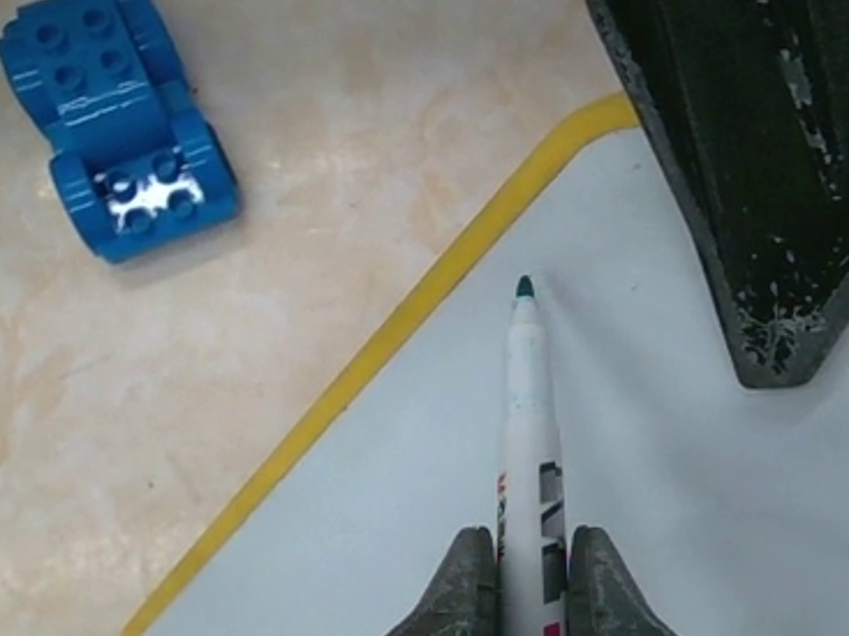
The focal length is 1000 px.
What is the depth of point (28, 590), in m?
0.351
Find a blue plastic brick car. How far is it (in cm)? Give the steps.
Pixel: (142, 174)
Edge pixels: (52, 145), (185, 87)
Size in the image = sqrt((185 - 52)^2 + (145 - 87)^2) = 145 px
True size ≈ 5.1 cm
Distance from the camera = focal length * true size / size in the image = 1000 * 5.1 / 145 = 35.2 cm
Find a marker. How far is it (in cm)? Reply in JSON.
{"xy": [537, 438], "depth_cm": 14.9}
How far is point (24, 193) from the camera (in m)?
0.368
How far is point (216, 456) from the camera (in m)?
0.366
